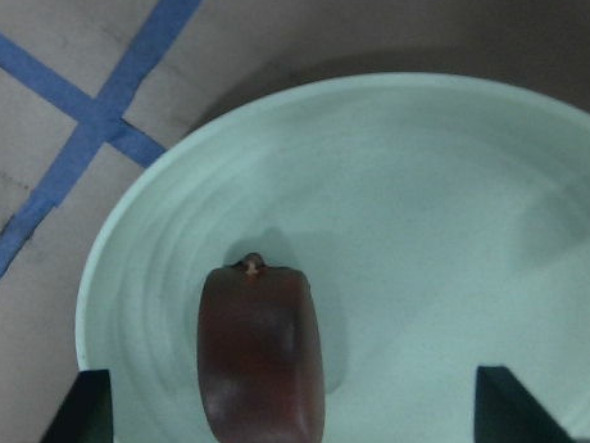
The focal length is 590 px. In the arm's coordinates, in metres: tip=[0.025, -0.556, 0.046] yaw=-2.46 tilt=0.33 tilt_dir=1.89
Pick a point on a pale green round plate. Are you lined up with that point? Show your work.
Pale green round plate: at (463, 218)
Spot straight below the gripper: (291, 352)
Error right in the picture ≈ 0.052 m
Error up in the picture ≈ 0.027 m
Picture right, in the arm's axes = (cos(yaw), sin(yaw)) = (cos(-2.46), sin(-2.46)) = (-0.777, -0.630)
Picture up, in the arm's axes = (-sin(yaw), cos(yaw)) = (0.630, -0.777)
Move = error right * picture right + error up * picture up = 0.052 * (-0.777, -0.630) + 0.027 * (0.630, -0.777) = (-0.023, -0.054) m
New position = tip + move = (0.025, -0.556) + (-0.023, -0.054) = (0.002, -0.610) m
Distance to move = sqrt((-0.023)^2 + (-0.054)^2) = 0.059 m
Lined up (within 0.02 m)? 0.059 >= 0.02, so no
